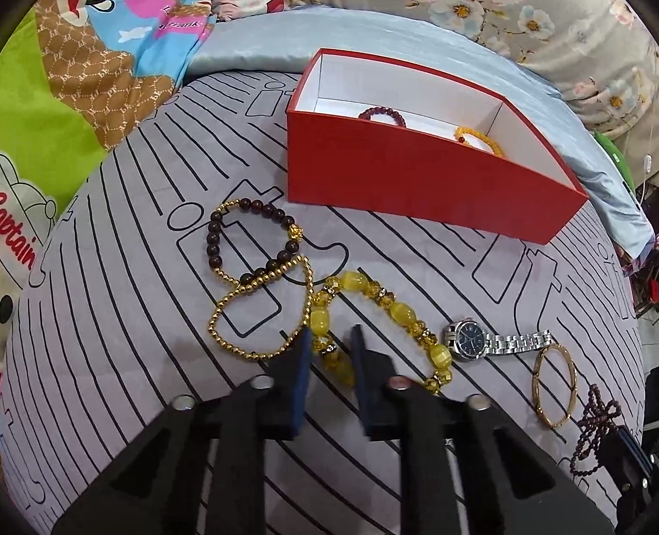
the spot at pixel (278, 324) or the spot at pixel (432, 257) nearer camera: spot at pixel (278, 324)
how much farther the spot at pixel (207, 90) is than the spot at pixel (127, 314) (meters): 0.142
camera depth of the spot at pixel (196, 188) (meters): 0.168
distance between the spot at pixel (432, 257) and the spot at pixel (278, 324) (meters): 0.101
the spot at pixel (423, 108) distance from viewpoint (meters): 0.253
